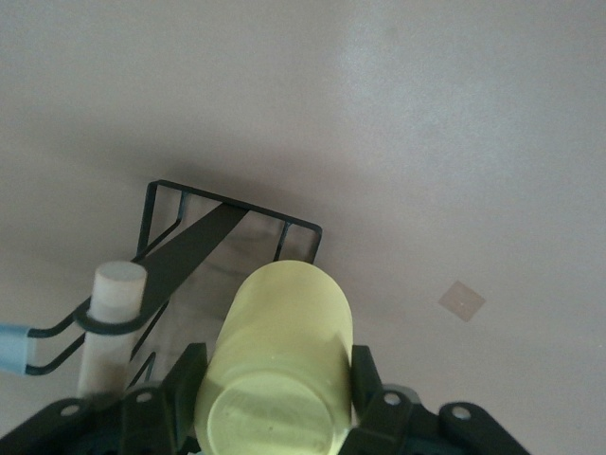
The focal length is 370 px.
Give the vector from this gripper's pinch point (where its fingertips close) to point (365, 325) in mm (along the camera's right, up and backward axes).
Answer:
(59, -17, -128)

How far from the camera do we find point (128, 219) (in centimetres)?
28.1

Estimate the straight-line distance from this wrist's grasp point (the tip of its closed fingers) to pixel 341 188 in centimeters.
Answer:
14.0

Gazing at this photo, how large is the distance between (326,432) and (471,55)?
239 millimetres

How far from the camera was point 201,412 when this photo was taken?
0.12 meters

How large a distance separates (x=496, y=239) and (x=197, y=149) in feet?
0.75

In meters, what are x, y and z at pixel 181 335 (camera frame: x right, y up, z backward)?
(-0.103, -0.088, -0.303)

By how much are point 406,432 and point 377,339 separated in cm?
19.7

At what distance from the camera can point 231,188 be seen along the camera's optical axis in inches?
10.62

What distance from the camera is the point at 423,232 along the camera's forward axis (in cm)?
27.0

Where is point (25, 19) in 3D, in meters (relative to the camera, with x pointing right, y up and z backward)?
(-0.191, 0.143, -0.249)

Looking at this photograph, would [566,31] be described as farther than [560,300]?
No

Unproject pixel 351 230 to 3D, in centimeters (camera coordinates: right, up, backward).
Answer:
(3.4, -0.1, -27.3)

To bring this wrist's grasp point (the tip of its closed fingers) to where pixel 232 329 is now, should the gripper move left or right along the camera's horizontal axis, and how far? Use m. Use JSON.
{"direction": "left", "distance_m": 0.018}

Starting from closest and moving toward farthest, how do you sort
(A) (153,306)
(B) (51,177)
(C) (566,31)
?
(A) (153,306) < (C) (566,31) < (B) (51,177)

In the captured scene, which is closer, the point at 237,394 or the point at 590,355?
the point at 237,394

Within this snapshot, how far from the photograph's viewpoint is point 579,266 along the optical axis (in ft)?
0.88

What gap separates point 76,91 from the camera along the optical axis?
0.26m

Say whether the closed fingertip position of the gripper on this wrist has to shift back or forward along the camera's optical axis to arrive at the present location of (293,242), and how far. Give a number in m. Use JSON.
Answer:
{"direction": "forward", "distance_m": 0.114}

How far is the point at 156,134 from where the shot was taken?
263 millimetres

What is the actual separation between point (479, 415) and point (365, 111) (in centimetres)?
19.9

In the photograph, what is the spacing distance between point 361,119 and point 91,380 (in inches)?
8.43

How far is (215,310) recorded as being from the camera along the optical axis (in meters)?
0.30

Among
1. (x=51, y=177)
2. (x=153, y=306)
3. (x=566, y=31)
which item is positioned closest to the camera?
(x=153, y=306)

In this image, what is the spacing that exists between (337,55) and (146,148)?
0.494 ft

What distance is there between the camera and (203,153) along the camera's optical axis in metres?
0.27

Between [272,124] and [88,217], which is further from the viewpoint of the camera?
[88,217]
